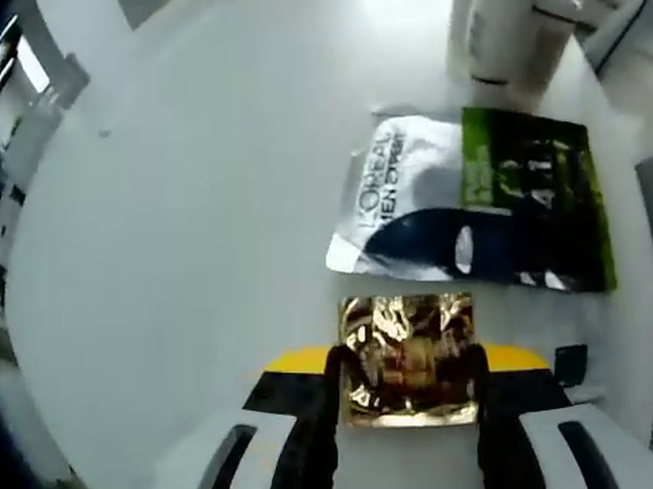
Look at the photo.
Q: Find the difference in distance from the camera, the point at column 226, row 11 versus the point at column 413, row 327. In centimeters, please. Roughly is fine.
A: 23 cm.
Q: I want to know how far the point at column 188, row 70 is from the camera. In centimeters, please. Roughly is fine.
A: 28 cm.
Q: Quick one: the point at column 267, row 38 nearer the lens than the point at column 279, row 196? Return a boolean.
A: False
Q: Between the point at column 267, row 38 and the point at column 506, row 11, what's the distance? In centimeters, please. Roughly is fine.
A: 26 cm.
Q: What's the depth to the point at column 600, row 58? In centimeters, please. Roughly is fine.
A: 14 cm.
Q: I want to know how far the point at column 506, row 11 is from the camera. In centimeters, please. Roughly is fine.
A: 8 cm.
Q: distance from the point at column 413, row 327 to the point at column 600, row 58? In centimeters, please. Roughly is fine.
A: 32 cm.
